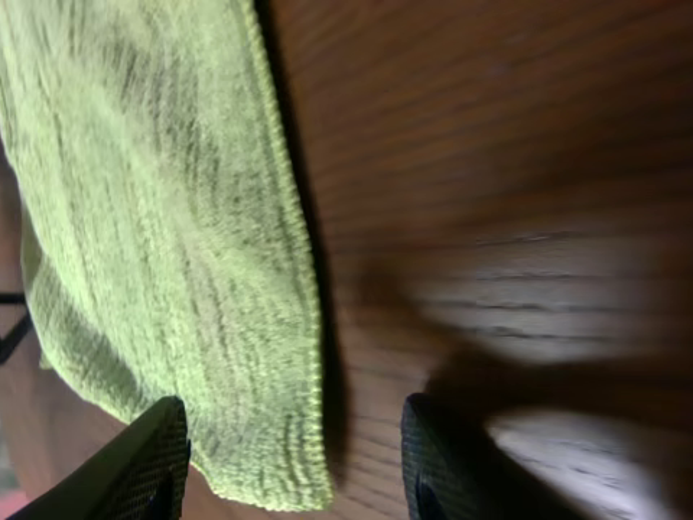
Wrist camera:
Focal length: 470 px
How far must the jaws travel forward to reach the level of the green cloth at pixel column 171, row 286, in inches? 3.0 inches
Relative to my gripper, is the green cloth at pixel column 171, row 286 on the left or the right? left
